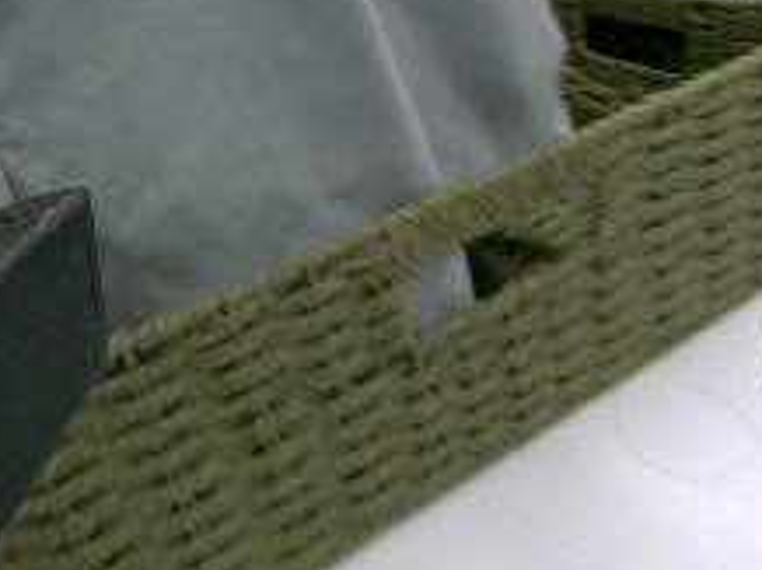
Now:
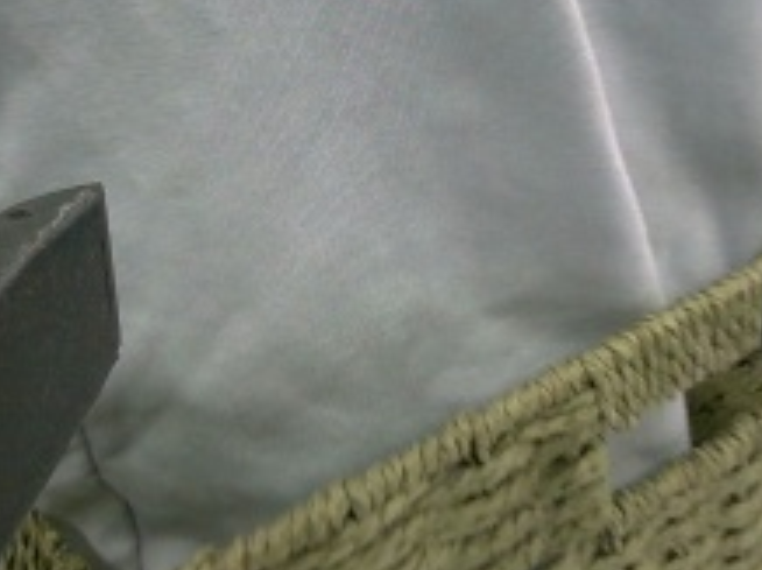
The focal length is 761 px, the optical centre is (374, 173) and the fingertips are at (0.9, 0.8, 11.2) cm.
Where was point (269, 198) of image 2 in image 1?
[171, 105]
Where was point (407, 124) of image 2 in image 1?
[262, 59]
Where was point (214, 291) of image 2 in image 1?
[134, 167]
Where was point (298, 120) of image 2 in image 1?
[190, 54]
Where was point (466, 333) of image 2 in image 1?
[310, 212]
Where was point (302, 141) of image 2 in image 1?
[193, 68]
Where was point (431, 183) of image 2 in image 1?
[280, 100]
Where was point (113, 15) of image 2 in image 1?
out of view
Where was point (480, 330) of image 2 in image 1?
[320, 210]
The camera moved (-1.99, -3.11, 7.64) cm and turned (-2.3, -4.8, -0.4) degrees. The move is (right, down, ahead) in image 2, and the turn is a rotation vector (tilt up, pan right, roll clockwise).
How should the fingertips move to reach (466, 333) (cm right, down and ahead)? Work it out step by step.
In image 1: (310, 212)
Lens distortion: small
With the camera's turn undone = (310, 212) rotated by (2.3, 4.8, 0.4) degrees = (374, 181)
Disparity in y = 181 - 333 = -152 px
Pixels from centre = 181 - 173 = 8 px
Depth = (focal length * move down - pixels from centre * move ahead) / disparity = (761 * (-3.11) - 8 * 7.64) / (-152) = (-2366.71 - 61.12) / (-152) = -2427.83 / (-152) = 16.0 cm
Right of the camera = (x - centre x) * depth / focal length = (466 - 374) * 16.0 / 761 = 1.9 cm
Down from the camera = (y - centre y) * depth / focal length = (333 - 173) * 16.0 / 761 = 3.4 cm
From the fingertips = (right, down, depth) - fingertips = (1.9, 3.4, 16.0) - (0.9, 0.8, 11.2) = (1.0, 2.6, 4.8) cm
Between the fingers? no
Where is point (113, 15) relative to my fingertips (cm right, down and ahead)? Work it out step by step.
In image 1: out of view, so can't triangulate
Estimated depth ~ 13.7 cm
Right of the camera = (x - centre x) * depth / focal length = (113 - 374) * 13.7 / 761 = -4.7 cm
Down from the camera = (y - centre y) * depth / focal length = (15 - 173) * 13.7 / 761 = -2.8 cm
From the fingertips = (right, down, depth) - fingertips = (-4.7, -2.8, 13.7) - (0.9, 0.8, 11.2) = (-5.6, -3.6, 2.5) cm
Between the fingers? no
